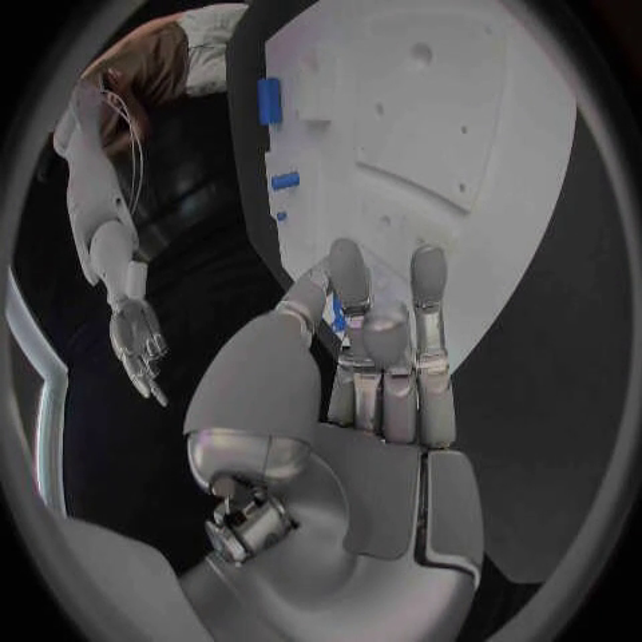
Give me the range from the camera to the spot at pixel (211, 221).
102.8 cm
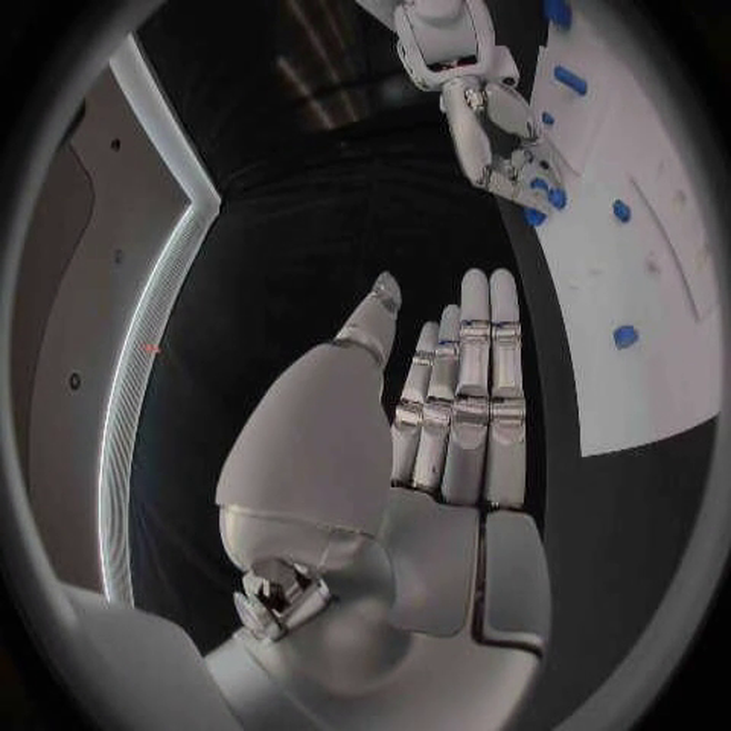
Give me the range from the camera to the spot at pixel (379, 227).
85.1 cm
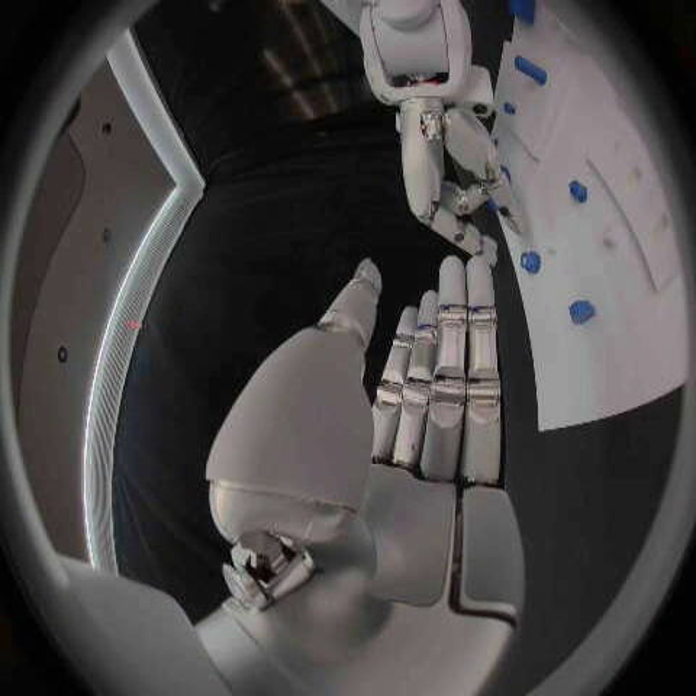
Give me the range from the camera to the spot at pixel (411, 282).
69.4 cm
